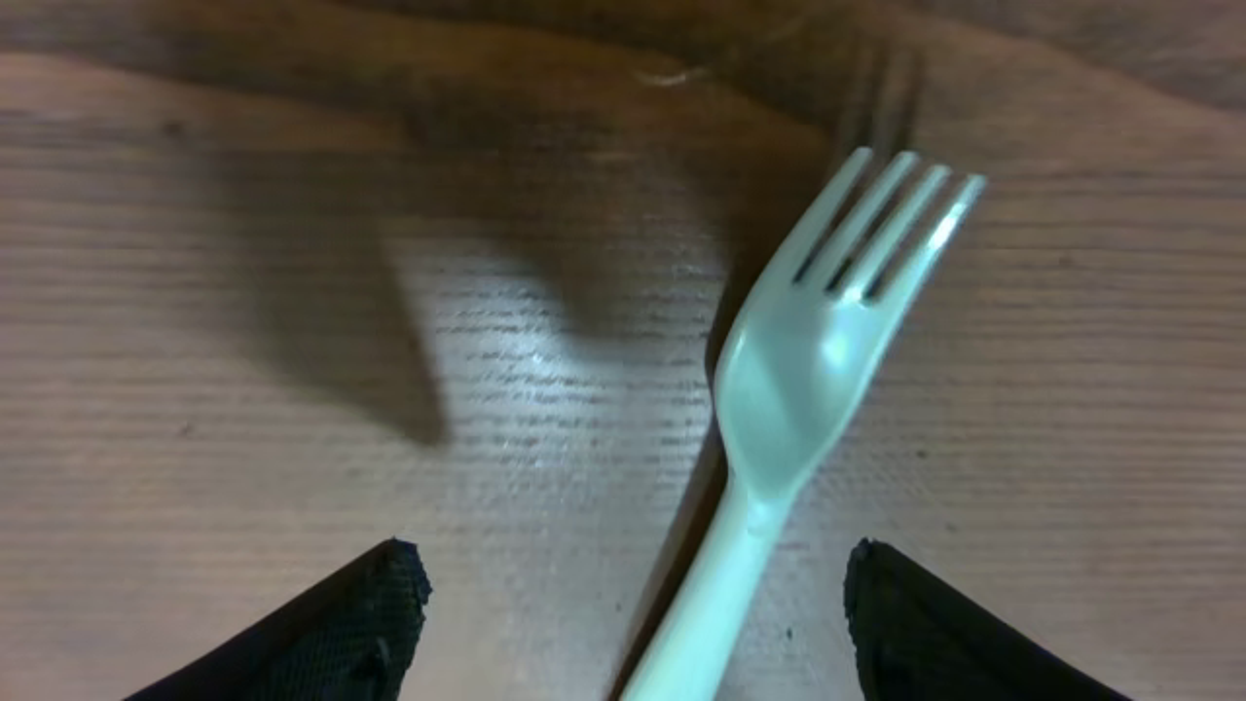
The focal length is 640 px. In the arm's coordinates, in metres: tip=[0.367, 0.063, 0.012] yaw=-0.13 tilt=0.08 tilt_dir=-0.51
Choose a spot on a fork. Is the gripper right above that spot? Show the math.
Fork: pixel (824, 310)
Spot straight below the gripper: (612, 473)
Error right in the picture ≈ 0.033 m
Error up in the picture ≈ 0.034 m
Picture right, in the arm's axes = (cos(yaw), sin(yaw)) = (cos(-0.13), sin(-0.13)) = (0.992, -0.130)
Picture up, in the arm's axes = (-sin(yaw), cos(yaw)) = (0.130, 0.992)
Move = error right × picture right + error up × picture up = 0.033 × (0.992, -0.130) + 0.034 × (0.130, 0.992) = (0.037, 0.029) m
Goal = tip + move = (0.367, 0.063) + (0.037, 0.029) = (0.404, 0.092) m
Length of the move = √(0.037² + 0.029²) = 0.047 m
Lined up (within 0.02 m)? 0.047 ≥ 0.02, so no
